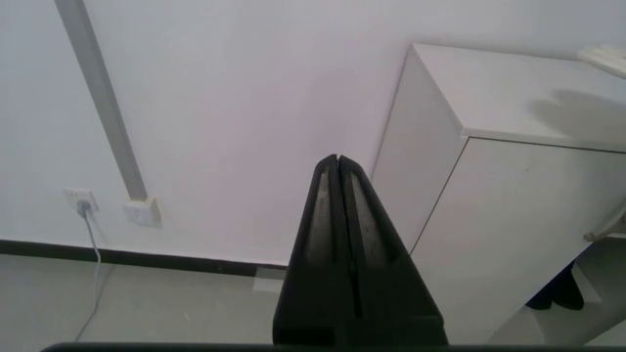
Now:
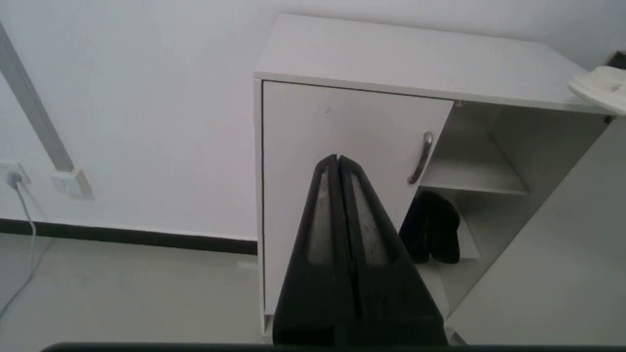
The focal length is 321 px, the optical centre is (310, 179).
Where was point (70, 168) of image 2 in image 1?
[144, 197]
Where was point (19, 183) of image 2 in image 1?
[87, 211]
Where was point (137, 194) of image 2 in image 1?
[210, 222]
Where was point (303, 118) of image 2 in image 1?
[498, 177]
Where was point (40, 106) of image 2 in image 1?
[124, 135]
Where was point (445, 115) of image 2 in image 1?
out of view
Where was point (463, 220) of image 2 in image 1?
hidden
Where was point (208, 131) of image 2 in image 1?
[301, 161]
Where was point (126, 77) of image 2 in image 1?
[223, 106]
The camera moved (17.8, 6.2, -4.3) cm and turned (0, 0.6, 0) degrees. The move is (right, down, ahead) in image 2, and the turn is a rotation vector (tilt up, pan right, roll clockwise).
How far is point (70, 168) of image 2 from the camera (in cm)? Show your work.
In image 1: (144, 197)
Lens distortion: small
With the camera's turn undone = (144, 197) rotated by (0, -0.6, 0) degrees = (140, 197)
Shift in x = 140 - 70 = 70 px
Pixels from centre = 140 - 310 = -170 px
Depth = (focal length · move right - pixels from centre · move ahead) / shift = (321 · 17.8 - (-170) · (-4.3)) / 70 = (5713.8 - 731) / 70 = 4982.8 / 70 = 71.2 cm
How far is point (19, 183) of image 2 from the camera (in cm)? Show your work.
In image 1: (87, 211)
Lens distortion: small
With the camera's turn undone = (87, 211) rotated by (0, -0.6, 0) degrees = (82, 211)
Shift in x = 82 - 19 = 63 px
Pixels from centre = 82 - 310 = -228 px
Depth = (focal length · move right - pixels from centre · move ahead) / shift = (321 · 17.8 - (-228) · (-4.3)) / 63 = (5713.8 - 980.4) / 63 = 4733.4 / 63 = 75.1 cm
